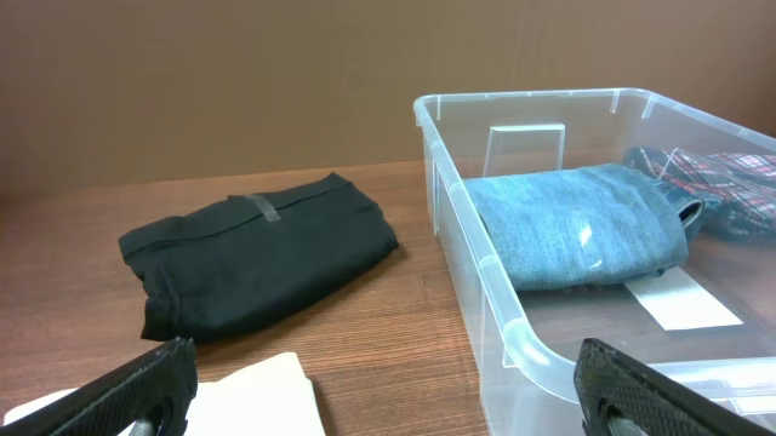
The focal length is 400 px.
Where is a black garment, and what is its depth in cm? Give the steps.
Position in the image: (233, 267)
Edge pixels: (148, 295), (382, 215)
Span in the image = √((382 − 148)² + (295 − 215)²) = 247 px
True span ≈ 22.4 cm
Depth = focal length × true span ÷ span in the image = 400 × 22.4 ÷ 247 = 36.3 cm
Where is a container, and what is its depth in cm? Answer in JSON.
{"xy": [500, 133], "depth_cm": 46.6}
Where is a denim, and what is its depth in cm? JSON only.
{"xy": [594, 224], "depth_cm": 34.4}
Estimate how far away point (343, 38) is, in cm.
52.3
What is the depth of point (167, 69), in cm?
51.7
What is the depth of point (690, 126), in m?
0.382
